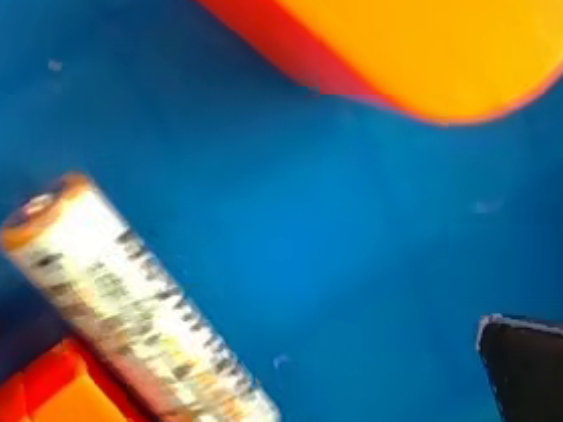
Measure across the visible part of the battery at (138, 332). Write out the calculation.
Actual span ≈ 1.4 cm
Edge pixels: (106, 362), (182, 292)
Span in pixels = sqrt((182 - 106)^2 + (362 - 292)^2) = 103 px
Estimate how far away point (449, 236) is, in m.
0.127
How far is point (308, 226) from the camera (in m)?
0.122
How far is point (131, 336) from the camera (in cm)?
10.6
